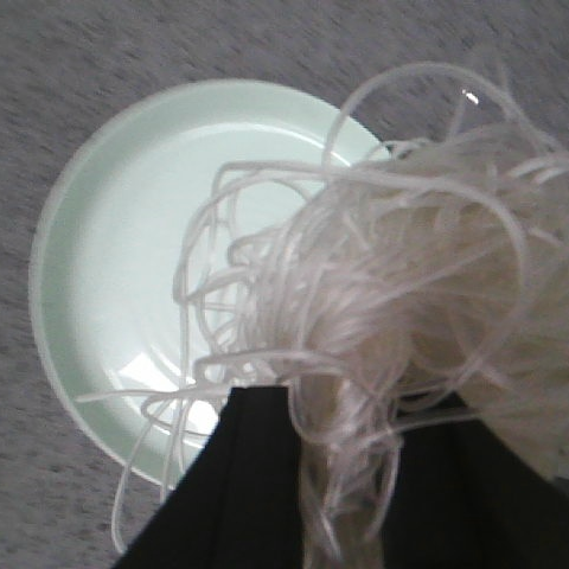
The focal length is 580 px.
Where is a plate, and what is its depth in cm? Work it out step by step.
Position in the image: (121, 204)
Edges: (52, 383), (245, 80)
Apparent size = sqrt((245 - 52)**2 + (383 - 80)**2) = 359 px
Physical size ~ 17.1 cm
Depth = focal length * physical size / apparent size = 580 * 17.1 / 359 = 27.6 cm
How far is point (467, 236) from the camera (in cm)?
15.4
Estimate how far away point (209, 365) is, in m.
0.27
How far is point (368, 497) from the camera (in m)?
0.10
